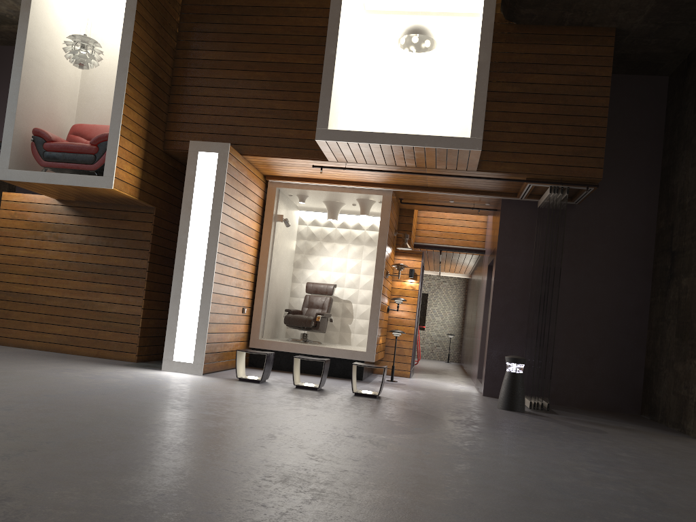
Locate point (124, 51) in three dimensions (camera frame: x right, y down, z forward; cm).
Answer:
(-280, -301, 756)

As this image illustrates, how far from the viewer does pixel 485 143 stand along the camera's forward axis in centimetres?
798

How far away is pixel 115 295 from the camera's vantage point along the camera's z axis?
862 cm

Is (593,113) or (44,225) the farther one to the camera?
(44,225)

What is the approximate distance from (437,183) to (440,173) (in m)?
0.60

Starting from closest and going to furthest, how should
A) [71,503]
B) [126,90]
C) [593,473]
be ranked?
1. [71,503]
2. [593,473]
3. [126,90]

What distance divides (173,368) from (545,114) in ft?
19.4

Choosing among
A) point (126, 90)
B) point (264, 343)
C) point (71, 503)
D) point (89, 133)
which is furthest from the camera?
point (264, 343)

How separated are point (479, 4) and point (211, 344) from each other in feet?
20.1

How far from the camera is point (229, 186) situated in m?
8.13

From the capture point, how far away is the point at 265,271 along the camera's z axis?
962 centimetres

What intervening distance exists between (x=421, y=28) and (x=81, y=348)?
6.41 m

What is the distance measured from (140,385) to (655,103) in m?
8.25

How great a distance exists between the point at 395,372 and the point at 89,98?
264 inches

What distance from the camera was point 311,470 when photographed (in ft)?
11.8

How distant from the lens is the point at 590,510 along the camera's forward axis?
338cm

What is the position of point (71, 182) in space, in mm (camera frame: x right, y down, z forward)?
(-3474, -1362, 7550)

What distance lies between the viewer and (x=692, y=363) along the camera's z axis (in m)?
7.20

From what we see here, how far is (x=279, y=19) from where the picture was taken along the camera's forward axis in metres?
8.51

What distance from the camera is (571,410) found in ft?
27.6

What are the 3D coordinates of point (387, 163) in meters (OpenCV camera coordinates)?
(0.53, -1.71, 8.07)

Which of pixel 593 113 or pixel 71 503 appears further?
pixel 593 113

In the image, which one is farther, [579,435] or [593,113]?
[593,113]
